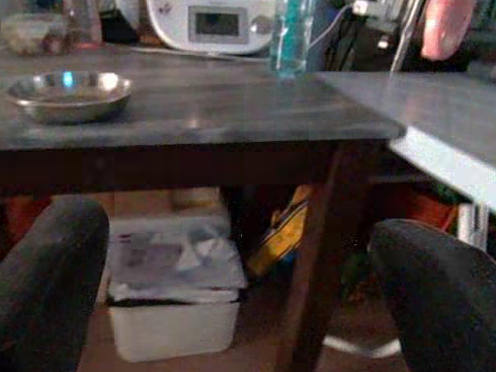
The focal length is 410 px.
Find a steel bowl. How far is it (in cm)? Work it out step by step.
Location: (62, 106)
Endpoints: (9, 97), (129, 97)
Size in the image = 129 - 9 = 120 px
Real size ≈ 13.4 cm
Depth = focal length · real size / size in the image = 410 · 13.4 / 120 = 45.8 cm
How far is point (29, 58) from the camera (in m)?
0.752
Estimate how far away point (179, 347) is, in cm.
100.5
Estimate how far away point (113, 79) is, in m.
0.545
